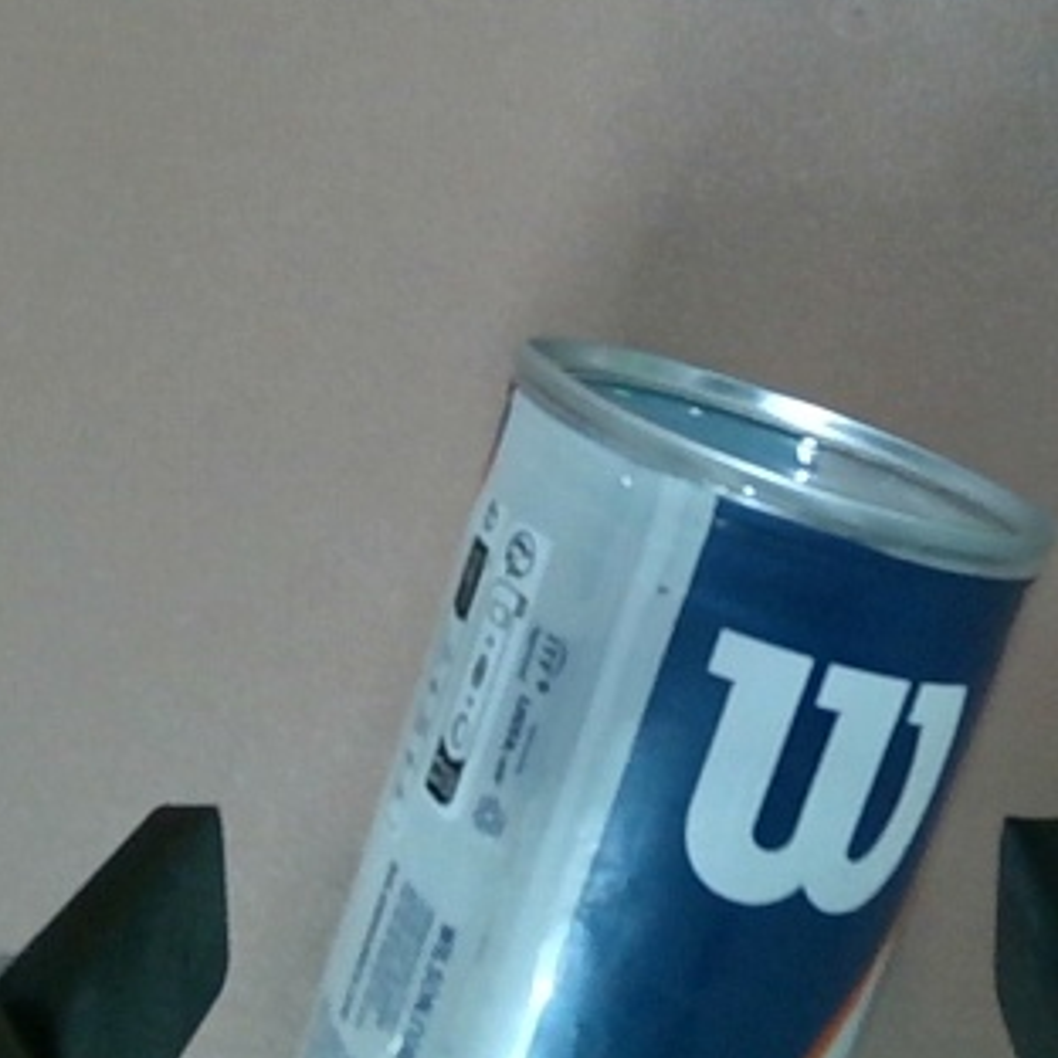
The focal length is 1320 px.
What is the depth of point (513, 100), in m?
0.213
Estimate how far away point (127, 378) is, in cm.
22.4
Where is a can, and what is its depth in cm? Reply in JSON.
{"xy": [727, 618], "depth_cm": 14.4}
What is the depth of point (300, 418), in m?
0.222
